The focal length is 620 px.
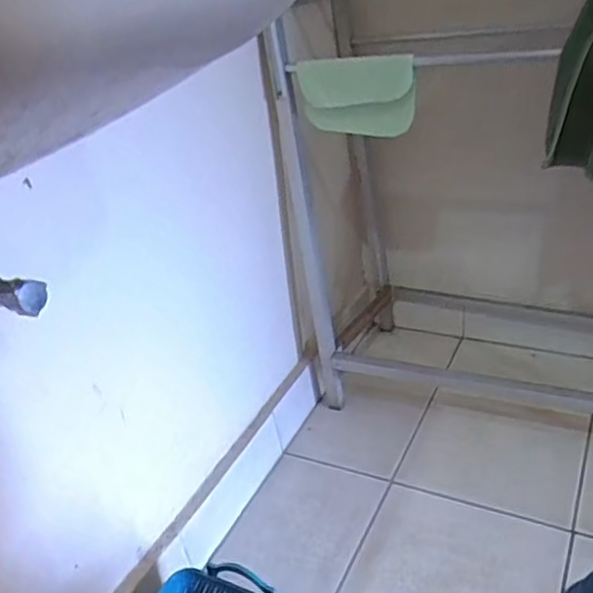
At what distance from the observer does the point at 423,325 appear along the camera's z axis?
1.487m

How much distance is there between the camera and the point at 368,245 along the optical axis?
1461mm

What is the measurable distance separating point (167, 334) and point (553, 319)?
0.814 m

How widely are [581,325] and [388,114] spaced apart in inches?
26.00

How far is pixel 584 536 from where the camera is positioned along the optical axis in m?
0.945

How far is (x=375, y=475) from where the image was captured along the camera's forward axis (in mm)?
1131

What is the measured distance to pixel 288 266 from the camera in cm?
120.2

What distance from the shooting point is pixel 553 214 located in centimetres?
135.3

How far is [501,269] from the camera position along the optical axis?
149.4 cm

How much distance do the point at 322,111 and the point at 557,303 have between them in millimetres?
659

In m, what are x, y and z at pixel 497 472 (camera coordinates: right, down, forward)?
(0.362, 0.317, 1.112)

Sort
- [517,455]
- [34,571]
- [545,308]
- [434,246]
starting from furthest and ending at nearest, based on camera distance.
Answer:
[434,246]
[545,308]
[517,455]
[34,571]

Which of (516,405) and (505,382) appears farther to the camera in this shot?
(516,405)

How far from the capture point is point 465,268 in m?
1.498

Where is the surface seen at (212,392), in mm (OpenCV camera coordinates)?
(-146, 167, 1072)

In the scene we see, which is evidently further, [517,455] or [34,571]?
[517,455]

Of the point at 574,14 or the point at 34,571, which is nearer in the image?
the point at 34,571

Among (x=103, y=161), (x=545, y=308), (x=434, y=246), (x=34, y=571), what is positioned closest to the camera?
(x=34, y=571)

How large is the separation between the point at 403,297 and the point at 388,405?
310mm

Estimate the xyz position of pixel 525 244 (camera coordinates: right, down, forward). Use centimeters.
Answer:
(52.8, -12.1, 142.9)

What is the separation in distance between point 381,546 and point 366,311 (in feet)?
2.128

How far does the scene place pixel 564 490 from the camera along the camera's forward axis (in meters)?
1.065

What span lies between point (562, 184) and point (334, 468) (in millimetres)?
733
